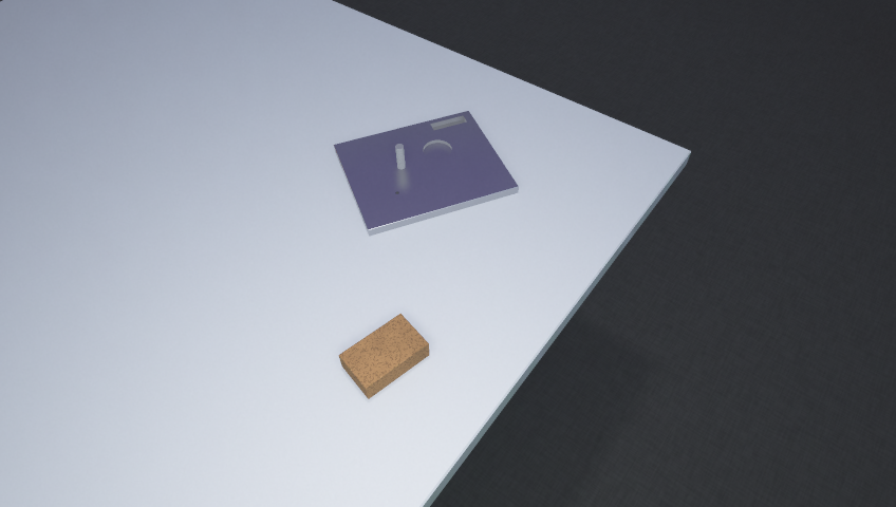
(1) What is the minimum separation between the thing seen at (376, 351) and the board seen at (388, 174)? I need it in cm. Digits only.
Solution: 14.2
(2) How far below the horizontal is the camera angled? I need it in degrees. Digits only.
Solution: 51
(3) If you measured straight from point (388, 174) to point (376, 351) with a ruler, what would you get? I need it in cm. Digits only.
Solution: 28.1
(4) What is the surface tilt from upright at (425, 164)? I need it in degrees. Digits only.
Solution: 89
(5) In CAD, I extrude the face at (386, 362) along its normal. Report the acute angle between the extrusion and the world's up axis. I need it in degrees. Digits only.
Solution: 0
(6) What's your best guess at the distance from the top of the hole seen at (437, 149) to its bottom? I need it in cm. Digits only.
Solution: 0.5
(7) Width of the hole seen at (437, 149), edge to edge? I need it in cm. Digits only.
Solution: 4.1
